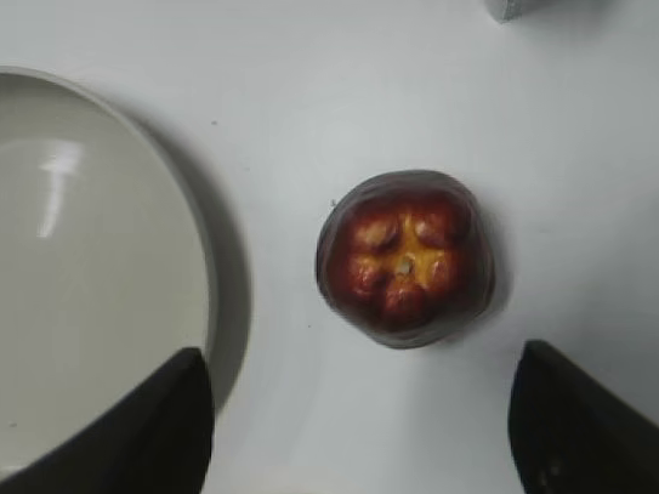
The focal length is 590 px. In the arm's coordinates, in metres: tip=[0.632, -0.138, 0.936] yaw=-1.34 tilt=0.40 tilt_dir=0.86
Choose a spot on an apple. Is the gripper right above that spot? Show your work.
Apple: pixel (403, 257)
Going straight down, the gripper lands at: (414, 322)
Error right in the picture ≈ -0.003 m
Error up in the picture ≈ 0.020 m
Picture right, in the arm's axes = (cos(yaw), sin(yaw)) = (cos(-1.34), sin(-1.34)) = (0.229, -0.973)
Picture up, in the arm's axes = (-sin(yaw), cos(yaw)) = (0.973, 0.229)
Move = error right * picture right + error up * picture up = -0.003 * (0.229, -0.973) + 0.020 * (0.973, 0.229) = (0.019, 0.007) m
Goal = tip + move = (0.632, -0.138) + (0.019, 0.007) = (0.651, -0.131) m
Distance to move = sqrt(0.019^2 + 0.007^2) = 0.02025 m
Lined up (within 0.02 m)? 0.02025 >= 0.02, so no
